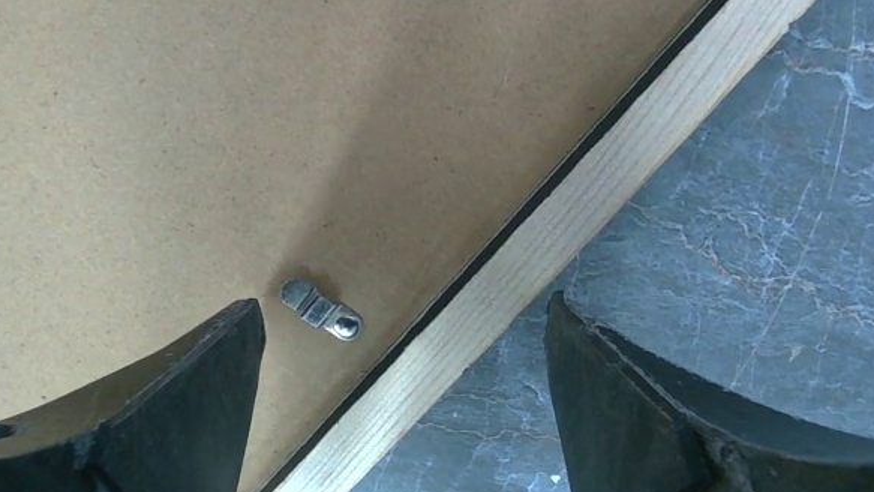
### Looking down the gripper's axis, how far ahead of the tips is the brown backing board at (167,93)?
Roughly 1.5 in.

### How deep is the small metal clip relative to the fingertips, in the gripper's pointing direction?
Roughly 0.2 in.

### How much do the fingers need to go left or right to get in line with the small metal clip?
0.8 in left.

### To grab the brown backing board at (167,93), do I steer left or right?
Left.

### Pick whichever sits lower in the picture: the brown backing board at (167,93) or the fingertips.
The fingertips.

